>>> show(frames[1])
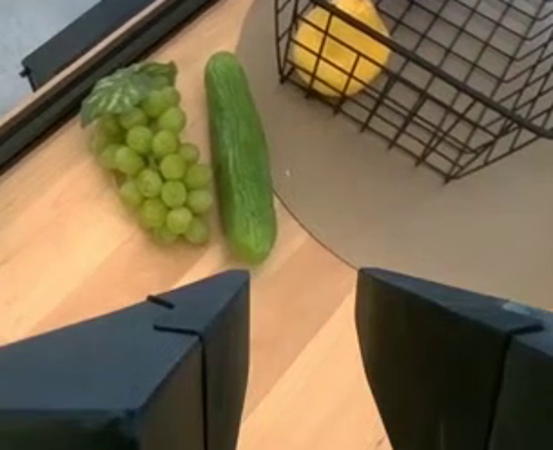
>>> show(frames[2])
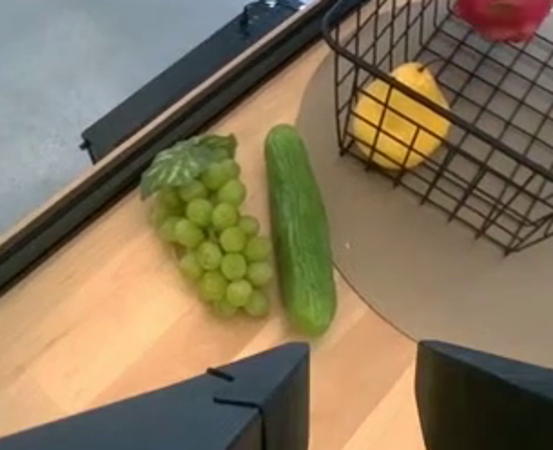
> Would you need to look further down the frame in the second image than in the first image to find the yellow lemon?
yes
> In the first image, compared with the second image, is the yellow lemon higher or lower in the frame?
higher
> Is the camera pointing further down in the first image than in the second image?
yes
